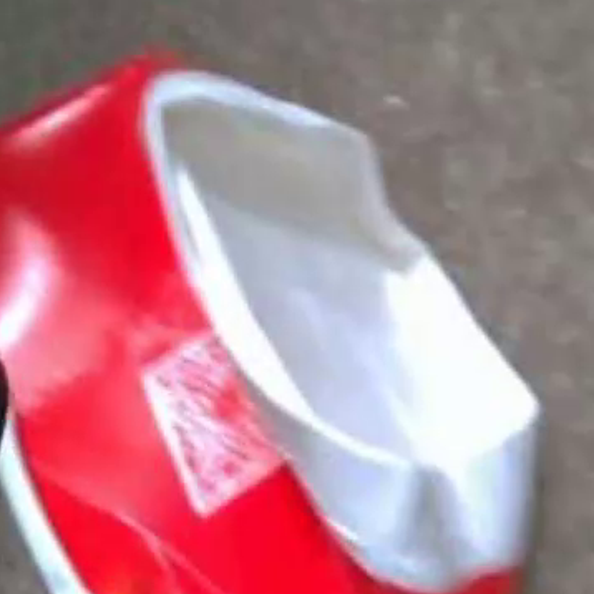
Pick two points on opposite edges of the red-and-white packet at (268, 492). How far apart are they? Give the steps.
True size ≈ 11.9 cm
Opposite edges: (45, 578), (530, 392)
Size in the image = sqrt((530 - 45)^2 + (578 - 392)^2) = 519 px
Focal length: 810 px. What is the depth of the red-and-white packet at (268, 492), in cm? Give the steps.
Depth = focal length * true size / size in the image = 810 * 11.9 / 519 = 18.6 cm
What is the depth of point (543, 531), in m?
0.20
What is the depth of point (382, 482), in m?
0.17
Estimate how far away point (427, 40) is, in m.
0.23
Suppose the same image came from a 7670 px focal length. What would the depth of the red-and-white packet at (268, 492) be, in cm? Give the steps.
Depth = focal length * true size / size in the image = 7670 * 11.9 / 519 = 175.9 cm
